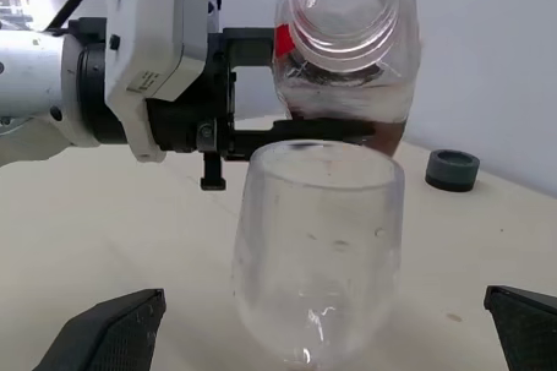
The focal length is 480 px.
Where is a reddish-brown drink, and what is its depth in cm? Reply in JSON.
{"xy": [325, 86], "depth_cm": 20.3}
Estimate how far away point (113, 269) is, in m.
0.418
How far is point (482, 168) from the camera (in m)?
0.691
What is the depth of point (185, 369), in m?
0.322
